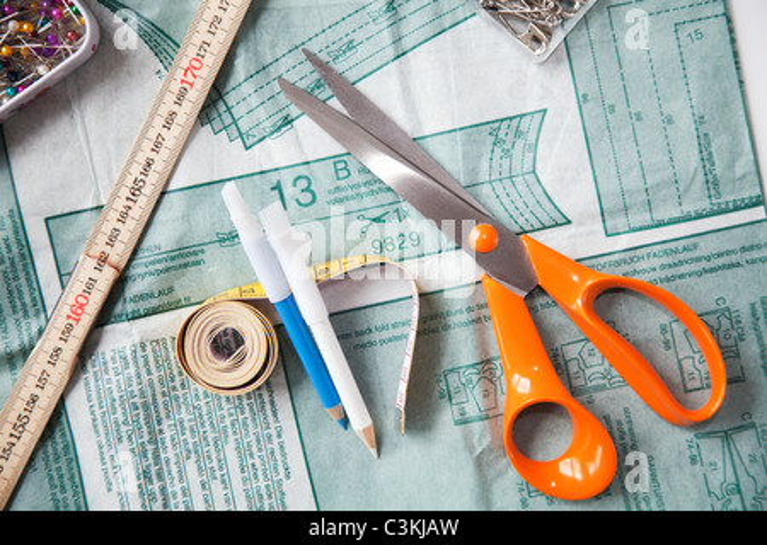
What's the grasp width for the orange scissors handle at (547, 387)? Round it. Use a full sentence.
Answer: The physical width of the orange scissors handle at (547, 387) comes out to 8 cm.
Can you estimate how wide the white pencil at (317, 315) actually is? Round it. Tell me briefly.
Answer: For the white pencil at (317, 315), the width is 1 cm.
In the real world which is larger: the blue pencil at (283, 300) or the scissors blade at (425, 195)? Use a full sentence.
Answer: Comparing the blue pencil at (283, 300) with the scissors blade at (425, 195) by longest dimension, the larger is the scissors blade.
what length is the white pencil at (317, 315)
Round it. Use a full sentence.
Answer: The longest visible dimension of the white pencil at (317, 315) is 10 cm.
how long the yellow measuring tape at (251, 336) in real life
Round it. Use a full sentence.
Answer: Judging from the image, the yellow measuring tape at (251, 336) is about 10 cm long.
